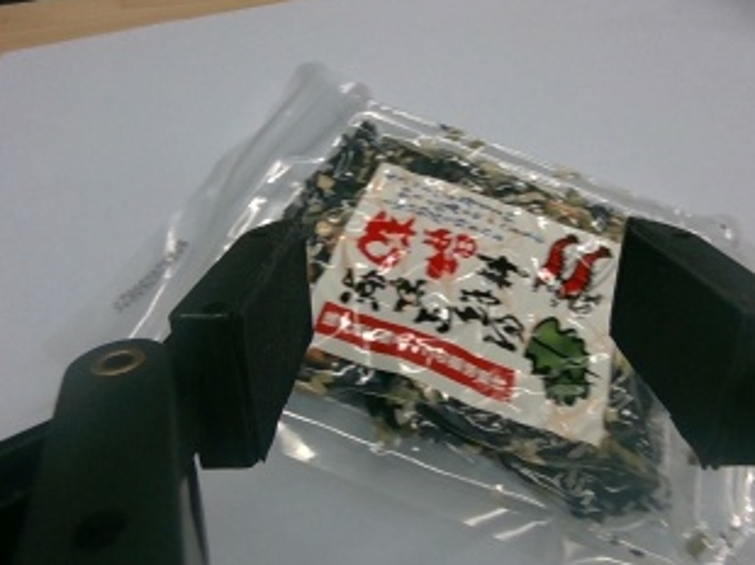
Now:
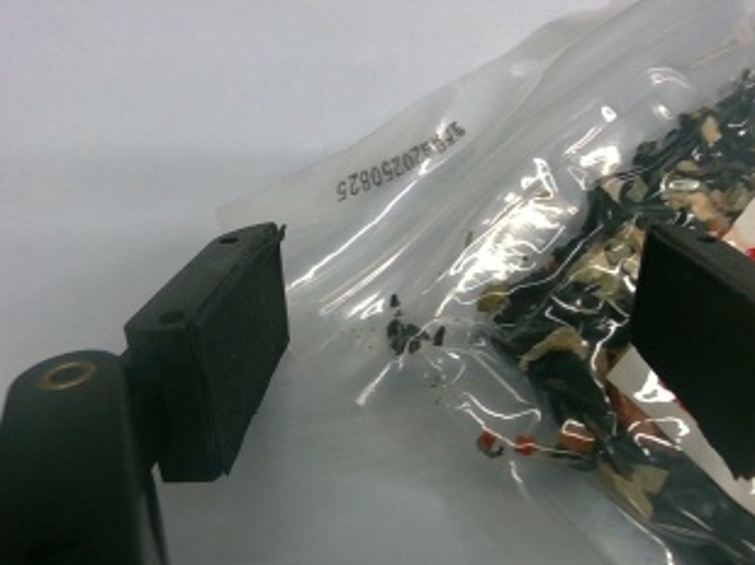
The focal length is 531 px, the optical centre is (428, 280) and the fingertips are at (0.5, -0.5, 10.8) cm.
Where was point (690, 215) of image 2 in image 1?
[318, 235]
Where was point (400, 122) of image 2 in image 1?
[144, 251]
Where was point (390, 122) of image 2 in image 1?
[139, 252]
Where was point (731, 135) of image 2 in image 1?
[339, 178]
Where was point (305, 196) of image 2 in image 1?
[97, 318]
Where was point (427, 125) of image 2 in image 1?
[161, 248]
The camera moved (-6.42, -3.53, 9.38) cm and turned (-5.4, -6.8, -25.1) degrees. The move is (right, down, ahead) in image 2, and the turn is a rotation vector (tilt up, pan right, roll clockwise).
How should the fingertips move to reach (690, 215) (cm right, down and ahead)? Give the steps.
Same point in image 1: (318, 235)
Lens distortion: small
With the camera's turn undone = (318, 235) rotated by (5.4, 6.8, 25.1) degrees = (419, 157)
Parallax in x = 419 - 690 = -271 px
Pixels from centre = 419 - 428 = -9 px
Depth = (focal length × move right - pixels from centre × move ahead) / parallax = (531 × (-6.42) - (-9) × 9.38) / (-271) = (-3409.02 - (-84.42)) / (-271) = -3324.6 / (-271) = 12.3 cm
Right of the camera = (x - centre x) × depth / focal length = (690 - 428) × 12.3 / 531 = 6.1 cm
Down from the camera = (y - centre y) × depth / focal length = (215 - 280) × 12.3 / 531 = -1.5 cm
From the fingertips = (right, down, depth) - fingertips = (6.1, -1.5, 12.3) - (0.5, -0.5, 10.8) = (5.6, -1.0, 1.5) cm
If I closed now, would that point be between the fingertips? no
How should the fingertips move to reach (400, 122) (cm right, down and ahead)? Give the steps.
Same point in image 1: (144, 251)
Lens distortion: small
With the camera's turn undone = (144, 251) rotated by (5.4, 6.8, 25.1) degrees = (262, 103)
Parallax in x = 262 - 400 = -138 px
Pixels from centre = 262 - 428 = -166 px
Depth = (focal length × move right - pixels from centre × move ahead) / parallax = (531 × (-6.42) - (-166) × 9.38) / (-138) = (-3409.02 - (-1557.08)) / (-138) = -1851.94 / (-138) = 13.4 cm
Right of the camera = (x - centre x) × depth / focal length = (400 - 428) × 13.4 / 531 = -0.7 cm
Down from the camera = (y - centre y) × depth / focal length = (122 - 280) × 13.4 / 531 = -4.0 cm
From the fingertips = (right, down, depth) - fingertips = (-0.7, -4.0, 13.4) - (0.5, -0.5, 10.8) = (-1.2, -3.5, 2.6) cm
If I closed now, would that point be between the fingertips? no
